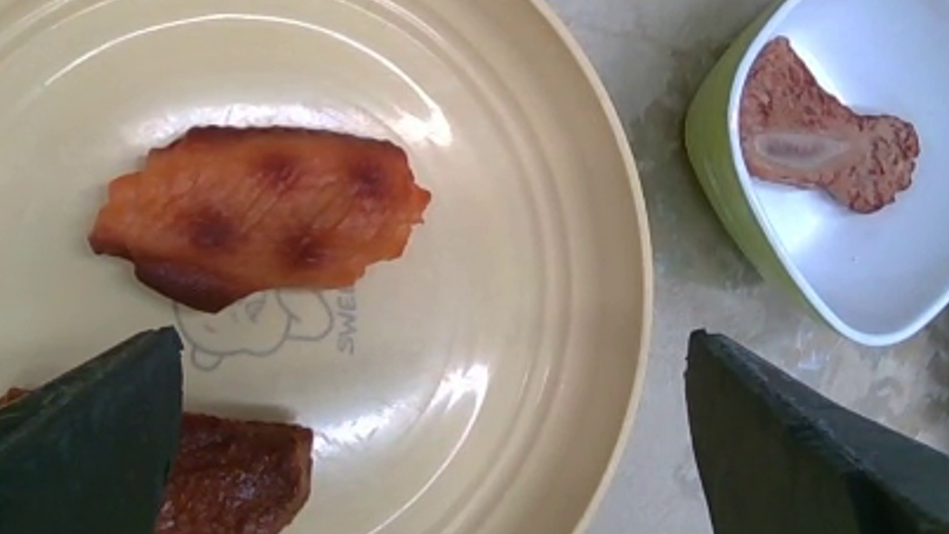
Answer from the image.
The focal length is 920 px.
Query: Someone sees this photo reflected in a mirror. Which half, left or right, should they look at to find the part of the small bowl at (931,257)?
Result: left
Query: Would taping a card over the right half of the image leave the small bowl at (931,257) mostly uncovered?
Result: no
